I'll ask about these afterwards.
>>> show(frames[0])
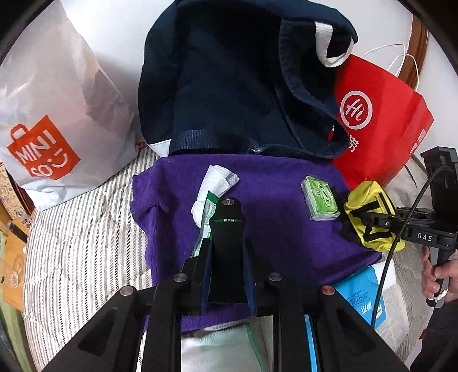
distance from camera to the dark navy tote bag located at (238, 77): 24.1 centimeters.
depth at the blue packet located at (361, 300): 12.7 centimeters.
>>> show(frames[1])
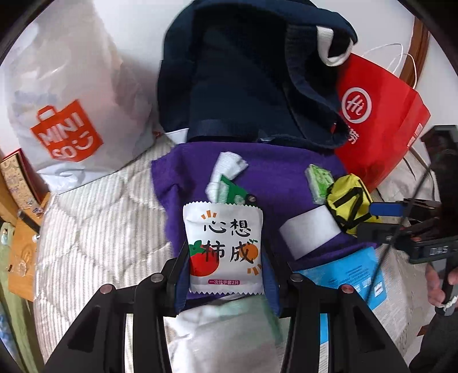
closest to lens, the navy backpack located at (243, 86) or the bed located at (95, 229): The bed.
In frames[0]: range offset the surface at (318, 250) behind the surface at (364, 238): 4.2 centimeters.
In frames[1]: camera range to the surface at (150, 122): 28.0 centimeters.
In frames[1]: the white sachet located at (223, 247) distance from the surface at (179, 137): 23.0 centimeters.
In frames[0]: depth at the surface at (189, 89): 24.5 centimeters.
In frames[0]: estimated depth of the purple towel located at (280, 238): 22.9 centimeters.
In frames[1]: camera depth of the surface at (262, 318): 16.0 centimeters.
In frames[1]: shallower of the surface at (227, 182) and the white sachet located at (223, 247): The white sachet located at (223, 247).
